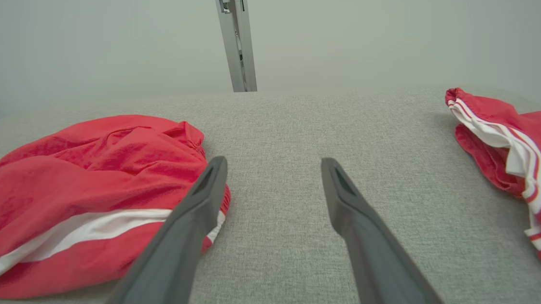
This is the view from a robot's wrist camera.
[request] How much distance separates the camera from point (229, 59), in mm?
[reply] I'd say 691 mm.
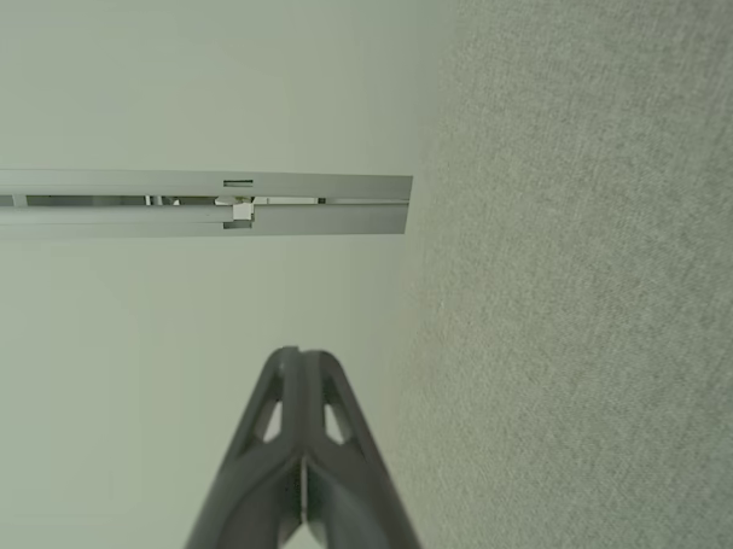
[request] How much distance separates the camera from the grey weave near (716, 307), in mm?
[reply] I'd say 162 mm.
